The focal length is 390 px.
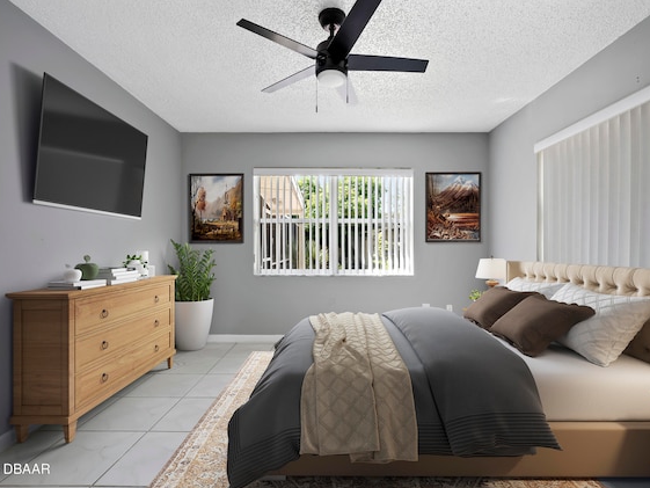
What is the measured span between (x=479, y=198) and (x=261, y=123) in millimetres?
2908

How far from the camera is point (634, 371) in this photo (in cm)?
202

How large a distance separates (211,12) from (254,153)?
2.60 meters

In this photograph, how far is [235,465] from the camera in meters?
1.69

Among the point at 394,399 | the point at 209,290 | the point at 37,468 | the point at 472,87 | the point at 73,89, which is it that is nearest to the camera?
the point at 394,399

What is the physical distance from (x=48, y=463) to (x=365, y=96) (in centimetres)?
368

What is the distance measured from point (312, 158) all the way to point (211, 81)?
1799 millimetres

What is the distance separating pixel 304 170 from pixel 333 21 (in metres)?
2.62

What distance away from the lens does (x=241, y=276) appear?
197 inches

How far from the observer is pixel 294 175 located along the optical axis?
5.02 metres

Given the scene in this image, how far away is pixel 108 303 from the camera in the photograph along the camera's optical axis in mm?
2751

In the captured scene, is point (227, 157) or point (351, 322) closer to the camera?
point (351, 322)

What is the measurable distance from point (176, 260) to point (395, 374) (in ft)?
12.5

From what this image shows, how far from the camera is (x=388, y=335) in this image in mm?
2465

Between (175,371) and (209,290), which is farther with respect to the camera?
(209,290)

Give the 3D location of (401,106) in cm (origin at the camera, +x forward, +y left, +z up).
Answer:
(402, -80, 144)

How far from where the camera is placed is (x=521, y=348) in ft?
7.37

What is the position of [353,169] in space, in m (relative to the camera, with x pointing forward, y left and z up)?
(4.98, -0.38, 0.96)

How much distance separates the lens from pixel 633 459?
192 cm

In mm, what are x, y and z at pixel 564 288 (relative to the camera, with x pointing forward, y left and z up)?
(2787, -1745, -320)

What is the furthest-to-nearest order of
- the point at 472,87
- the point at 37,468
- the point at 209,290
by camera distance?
the point at 209,290, the point at 472,87, the point at 37,468

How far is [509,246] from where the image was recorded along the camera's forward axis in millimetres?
4425
